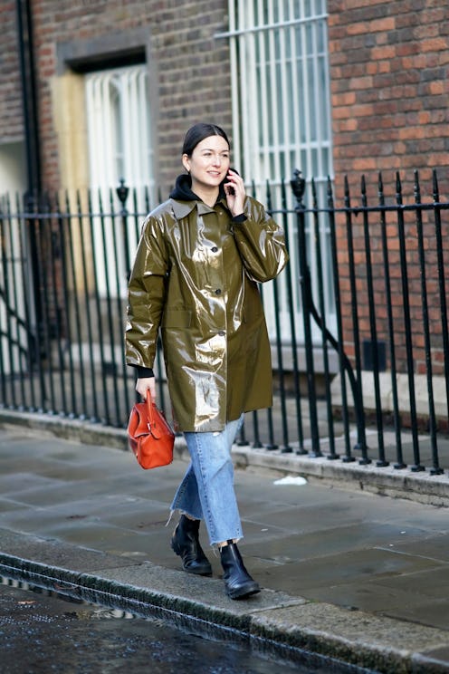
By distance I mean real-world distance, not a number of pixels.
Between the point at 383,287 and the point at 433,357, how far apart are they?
2.48 feet

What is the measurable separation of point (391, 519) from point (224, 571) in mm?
1980

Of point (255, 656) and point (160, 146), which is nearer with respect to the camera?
point (255, 656)

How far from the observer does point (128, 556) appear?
30.7ft

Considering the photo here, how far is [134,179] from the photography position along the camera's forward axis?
1847 cm

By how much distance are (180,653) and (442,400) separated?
5361 mm

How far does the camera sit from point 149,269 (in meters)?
8.34

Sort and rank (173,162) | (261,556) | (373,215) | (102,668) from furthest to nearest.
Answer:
(173,162) > (373,215) > (261,556) > (102,668)

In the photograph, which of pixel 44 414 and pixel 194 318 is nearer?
pixel 194 318

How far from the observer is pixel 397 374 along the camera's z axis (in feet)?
43.7

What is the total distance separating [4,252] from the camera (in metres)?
15.7

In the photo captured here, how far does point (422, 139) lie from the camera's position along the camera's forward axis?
13.0 meters

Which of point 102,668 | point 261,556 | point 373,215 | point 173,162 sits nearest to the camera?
point 102,668

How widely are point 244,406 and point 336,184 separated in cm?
578

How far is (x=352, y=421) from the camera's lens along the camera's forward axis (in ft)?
45.1

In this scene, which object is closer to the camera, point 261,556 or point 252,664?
point 252,664

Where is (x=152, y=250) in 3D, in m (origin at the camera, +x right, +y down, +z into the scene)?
(-0.31, -0.37, 8.35)

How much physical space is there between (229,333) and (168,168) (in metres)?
9.01

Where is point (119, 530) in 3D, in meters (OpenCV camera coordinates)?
(-0.55, 1.01, 10.18)

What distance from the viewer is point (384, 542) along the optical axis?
9295mm

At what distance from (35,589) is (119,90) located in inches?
396

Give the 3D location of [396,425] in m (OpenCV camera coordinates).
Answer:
(0.96, 0.49, 10.86)

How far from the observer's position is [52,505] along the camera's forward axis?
37.1 ft
